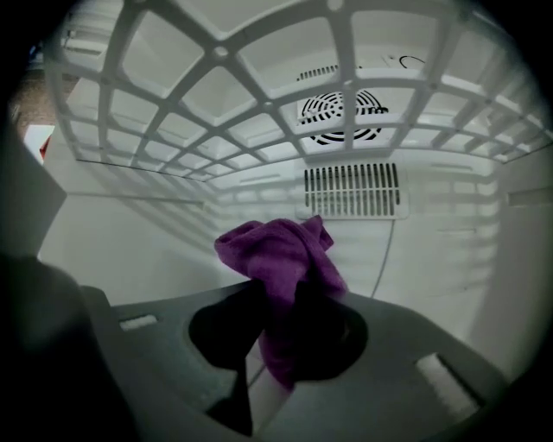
The photo places the point at (x=309, y=160) at a depth of twelve centimetres.
The photo places the crumpled purple terry cloth at (x=281, y=259) at a depth of nine centimetres.
Along the camera's viewing axis, the point at (x=284, y=298) is nine centimetres out.
The distance from the crumpled purple terry cloth at (x=281, y=259) to the point at (x=275, y=244) is one centimetre.
The point at (x=275, y=244) has a depth from the camera of nine centimetres.
As for the point at (x=214, y=227) and the point at (x=394, y=183), the farther away is the point at (x=214, y=227).
